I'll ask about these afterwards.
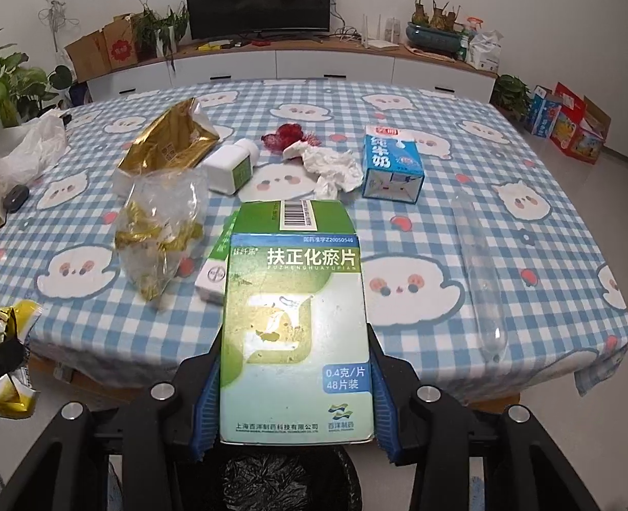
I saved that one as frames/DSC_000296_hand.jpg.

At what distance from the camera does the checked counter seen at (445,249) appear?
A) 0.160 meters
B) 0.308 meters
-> B) 0.308 meters
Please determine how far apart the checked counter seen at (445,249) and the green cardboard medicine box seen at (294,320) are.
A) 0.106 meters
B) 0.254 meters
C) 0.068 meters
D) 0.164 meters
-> B) 0.254 meters
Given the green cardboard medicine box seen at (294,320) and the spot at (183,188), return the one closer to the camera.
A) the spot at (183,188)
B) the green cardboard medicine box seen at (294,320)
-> B) the green cardboard medicine box seen at (294,320)
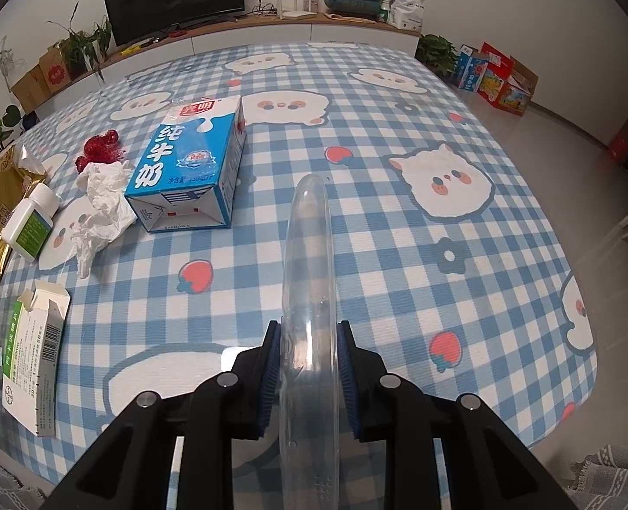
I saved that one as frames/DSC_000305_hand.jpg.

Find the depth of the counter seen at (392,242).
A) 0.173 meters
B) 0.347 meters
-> A) 0.173 meters
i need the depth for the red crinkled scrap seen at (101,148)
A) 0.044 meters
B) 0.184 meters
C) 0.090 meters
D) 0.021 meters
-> B) 0.184 meters
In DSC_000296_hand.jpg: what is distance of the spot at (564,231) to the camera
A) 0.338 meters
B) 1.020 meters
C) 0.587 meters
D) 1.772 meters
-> A) 0.338 meters
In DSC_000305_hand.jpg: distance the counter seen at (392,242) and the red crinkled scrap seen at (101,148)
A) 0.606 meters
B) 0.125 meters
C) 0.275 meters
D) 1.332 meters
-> C) 0.275 meters
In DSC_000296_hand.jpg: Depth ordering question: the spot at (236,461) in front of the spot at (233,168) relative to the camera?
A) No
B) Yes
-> A) No
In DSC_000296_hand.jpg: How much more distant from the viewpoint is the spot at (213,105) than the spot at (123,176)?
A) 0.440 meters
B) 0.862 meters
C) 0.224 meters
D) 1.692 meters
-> C) 0.224 meters
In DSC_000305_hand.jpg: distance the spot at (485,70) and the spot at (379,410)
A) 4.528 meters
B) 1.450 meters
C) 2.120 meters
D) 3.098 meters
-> C) 2.120 meters
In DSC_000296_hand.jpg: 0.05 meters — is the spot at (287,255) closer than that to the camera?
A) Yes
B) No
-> B) No
